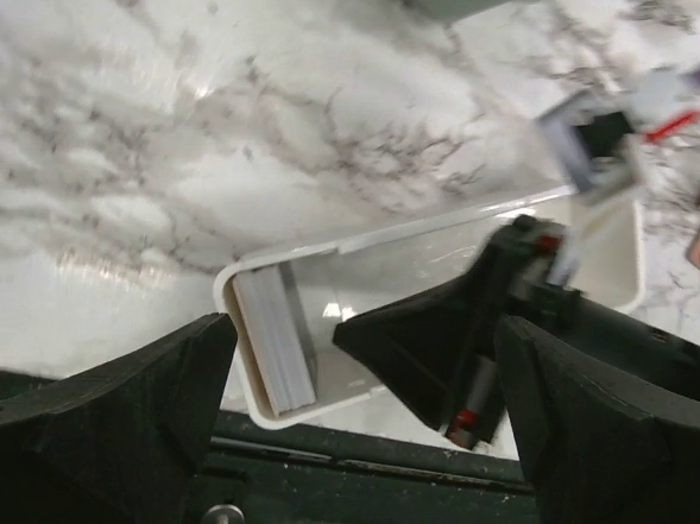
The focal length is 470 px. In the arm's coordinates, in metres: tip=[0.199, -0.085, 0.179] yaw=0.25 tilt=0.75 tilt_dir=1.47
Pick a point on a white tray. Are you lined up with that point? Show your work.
White tray: at (352, 272)
Spot straight below the gripper: (294, 251)
Offset right in the image ≈ 0.037 m
Offset up in the image ≈ -0.016 m
Image right, in the arm's axes = (cos(yaw), sin(yaw)) = (cos(0.25), sin(0.25)) = (0.969, 0.247)
Image up, in the arm's axes = (-sin(yaw), cos(yaw)) = (-0.247, 0.969)
Move = offset right × image right + offset up × image up = 0.037 × (0.969, 0.247) + (-0.016) × (-0.247, 0.969) = (0.040, -0.006) m
Goal = tip + move = (0.199, -0.085) + (0.040, -0.006) = (0.239, -0.091) m
Distance to move = √(0.040² + (-0.006)²) = 0.040 m
Lined up (within 0.02 m)? 0.040 ≥ 0.02, so no
